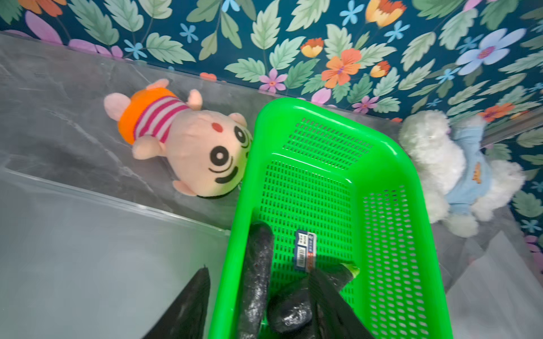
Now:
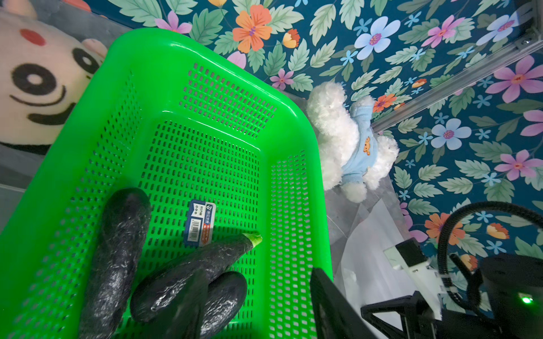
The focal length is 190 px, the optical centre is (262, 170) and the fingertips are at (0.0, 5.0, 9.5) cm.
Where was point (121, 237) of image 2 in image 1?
[262, 263]
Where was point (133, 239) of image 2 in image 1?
[268, 265]
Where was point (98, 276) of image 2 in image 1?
[250, 291]
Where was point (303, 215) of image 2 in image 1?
[407, 254]
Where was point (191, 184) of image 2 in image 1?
[295, 215]
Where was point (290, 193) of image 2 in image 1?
[388, 228]
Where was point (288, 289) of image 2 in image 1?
[394, 326]
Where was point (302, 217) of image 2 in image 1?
[407, 255]
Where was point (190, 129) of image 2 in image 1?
[290, 166]
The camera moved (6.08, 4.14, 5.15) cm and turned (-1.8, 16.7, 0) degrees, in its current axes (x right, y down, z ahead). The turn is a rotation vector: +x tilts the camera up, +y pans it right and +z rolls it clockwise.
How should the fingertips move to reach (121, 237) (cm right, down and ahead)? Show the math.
In image 1: (262, 263)
Lens distortion: small
With the camera's turn undone = (262, 263) rotated by (1.8, -16.7, 0) degrees = (205, 260)
Parallax in x = 205 − 121 = 84 px
Pixels from centre = 205 − 262 = -57 px
Depth = (focal length × move right − pixels from centre × move ahead) ÷ parallax = (190 × 6.08 − (-57) × 5.15) ÷ 84 = (1155.2 − (-293.55)) ÷ 84 = 1448.75 ÷ 84 = 17.2 cm
Right of the camera ≈ -12.7 cm
Down from the camera ≈ 5.7 cm
From the fingertips = (right, down, depth) − fingertips = (-12.7, 5.7, 17.2) − (0.0, 5.0, 9.5) = (-12.7, 0.7, 7.7) cm
Between the fingers? no
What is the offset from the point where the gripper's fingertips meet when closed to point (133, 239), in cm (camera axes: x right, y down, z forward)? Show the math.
In image 1: (268, 265)
Lens distortion: small
With the camera's turn undone = (268, 265) rotated by (1.8, -16.7, 0) degrees = (212, 261)
Parallax in x = 212 − 133 = 79 px
Pixels from centre = 212 − 262 = -50 px
Depth = (focal length × move right − pixels from centre × move ahead) ÷ parallax = (190 × 6.08 − (-50) × 5.15) ÷ 79 = (1155.2 − (-257.5)) ÷ 79 = 1412.7 ÷ 79 = 17.9 cm
Right of the camera ≈ -12.1 cm
Down from the camera ≈ 6.2 cm
From the fingertips = (right, down, depth) − fingertips = (-12.1, 6.2, 17.9) − (0.0, 5.0, 9.5) = (-12.1, 1.2, 8.4) cm
Between the fingers? no
